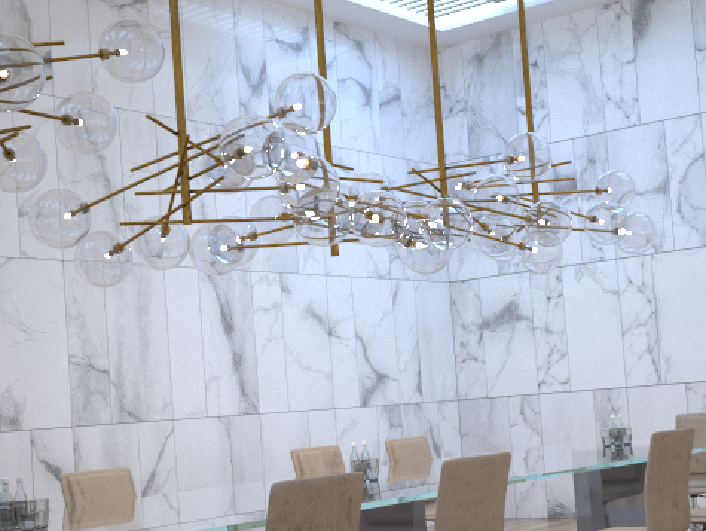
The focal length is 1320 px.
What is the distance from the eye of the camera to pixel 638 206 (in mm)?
12558

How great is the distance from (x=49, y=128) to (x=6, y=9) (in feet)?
2.97

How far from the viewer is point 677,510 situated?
22.5 feet

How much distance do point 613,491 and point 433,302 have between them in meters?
5.02

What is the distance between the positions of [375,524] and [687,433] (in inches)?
68.7

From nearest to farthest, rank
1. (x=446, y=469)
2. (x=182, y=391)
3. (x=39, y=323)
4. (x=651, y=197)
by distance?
(x=446, y=469)
(x=39, y=323)
(x=182, y=391)
(x=651, y=197)

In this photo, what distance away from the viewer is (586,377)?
42.1ft

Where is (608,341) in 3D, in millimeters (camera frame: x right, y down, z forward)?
(2493, 737, 12698)

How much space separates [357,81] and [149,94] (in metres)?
2.78

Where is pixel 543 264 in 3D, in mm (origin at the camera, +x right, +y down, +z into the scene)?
(1163, -9, 8002)

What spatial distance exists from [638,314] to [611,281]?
1.42ft

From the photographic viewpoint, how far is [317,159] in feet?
19.5

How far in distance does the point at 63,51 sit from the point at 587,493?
5182 mm

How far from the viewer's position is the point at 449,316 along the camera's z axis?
13874 millimetres

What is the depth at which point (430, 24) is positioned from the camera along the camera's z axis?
26.3 feet

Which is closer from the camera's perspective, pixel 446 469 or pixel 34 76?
pixel 34 76

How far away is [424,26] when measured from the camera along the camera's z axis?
13307 mm

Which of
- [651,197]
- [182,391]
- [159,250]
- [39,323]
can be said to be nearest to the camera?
[159,250]

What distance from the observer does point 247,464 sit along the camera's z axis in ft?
37.1

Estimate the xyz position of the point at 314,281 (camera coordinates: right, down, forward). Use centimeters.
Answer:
(-35, 15, 1227)

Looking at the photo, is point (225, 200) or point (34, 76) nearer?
point (34, 76)

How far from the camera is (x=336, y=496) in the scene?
4709 millimetres

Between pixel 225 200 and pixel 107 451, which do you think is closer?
pixel 107 451
